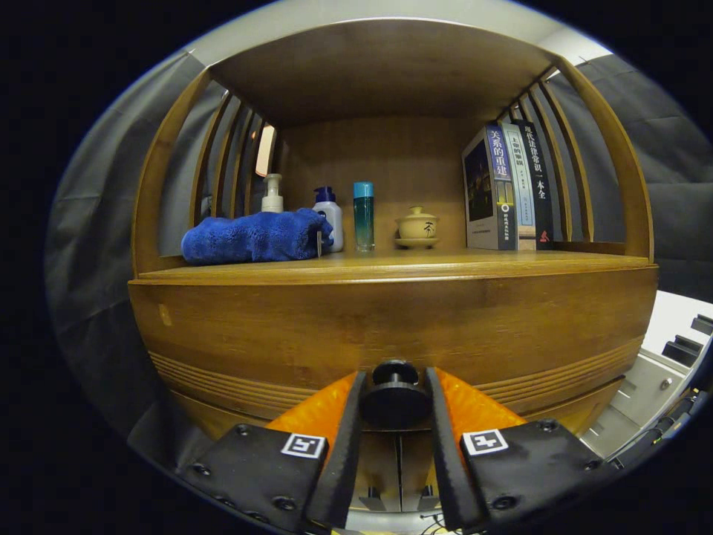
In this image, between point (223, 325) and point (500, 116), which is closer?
point (223, 325)

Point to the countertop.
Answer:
[434, 261]

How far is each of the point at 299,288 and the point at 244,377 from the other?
104 millimetres

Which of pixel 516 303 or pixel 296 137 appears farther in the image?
pixel 296 137

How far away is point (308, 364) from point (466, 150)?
525mm

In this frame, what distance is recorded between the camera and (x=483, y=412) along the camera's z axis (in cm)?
8.0

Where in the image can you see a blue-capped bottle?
(328,214)

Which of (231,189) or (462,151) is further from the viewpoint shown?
(462,151)

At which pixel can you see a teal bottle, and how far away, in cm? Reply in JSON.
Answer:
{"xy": [364, 215], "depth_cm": 44.3}

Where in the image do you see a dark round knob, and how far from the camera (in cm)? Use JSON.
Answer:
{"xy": [394, 394], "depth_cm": 10.9}

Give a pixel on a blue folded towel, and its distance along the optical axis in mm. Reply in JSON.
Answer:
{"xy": [252, 236], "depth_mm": 244}

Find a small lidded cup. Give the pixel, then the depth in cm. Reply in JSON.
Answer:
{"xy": [417, 225], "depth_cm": 41.9}

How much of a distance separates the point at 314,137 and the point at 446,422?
64.4 centimetres

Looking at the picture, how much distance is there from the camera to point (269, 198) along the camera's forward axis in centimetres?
45.4

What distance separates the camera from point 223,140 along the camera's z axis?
32.0 centimetres

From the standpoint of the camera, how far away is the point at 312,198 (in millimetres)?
535

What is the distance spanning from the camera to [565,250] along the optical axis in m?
0.267

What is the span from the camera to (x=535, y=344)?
0.130m

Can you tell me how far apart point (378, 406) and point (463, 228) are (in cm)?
48.0

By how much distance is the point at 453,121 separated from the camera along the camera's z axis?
46.3cm

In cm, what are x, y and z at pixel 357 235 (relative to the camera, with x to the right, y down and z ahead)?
(0.1, -6.8, 45.7)

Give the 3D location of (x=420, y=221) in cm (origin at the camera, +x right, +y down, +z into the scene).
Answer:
(11.1, -9.6, 41.5)

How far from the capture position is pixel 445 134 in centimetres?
47.2
